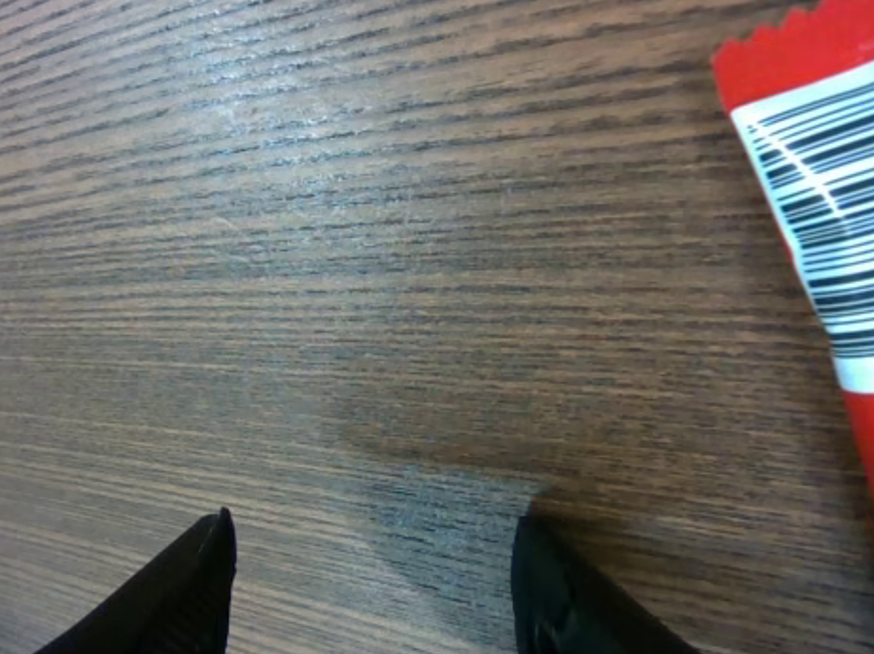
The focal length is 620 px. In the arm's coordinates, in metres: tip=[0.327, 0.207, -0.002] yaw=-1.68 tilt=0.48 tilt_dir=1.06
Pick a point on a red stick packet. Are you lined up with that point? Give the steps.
Red stick packet: at (854, 86)
Where the gripper would land: (403, 507)
Error right in the picture: about 0.051 m
Error up in the picture: about 0.065 m
Picture right, in the arm's axes = (cos(yaw), sin(yaw)) = (cos(-1.68), sin(-1.68)) = (-0.109, -0.994)
Picture up, in the arm's axes = (-sin(yaw), cos(yaw)) = (0.994, -0.109)
Move = error right * picture right + error up * picture up = 0.051 * (-0.109, -0.994) + 0.065 * (0.994, -0.109) = (0.059, -0.058) m
New position = tip + move = (0.327, 0.207) + (0.059, -0.058) = (0.386, 0.149) m
Length of the move = sqrt(0.059^2 + (-0.058)^2) = 0.083 m
Lined up (within 0.02 m)? 0.083 >= 0.02, so no
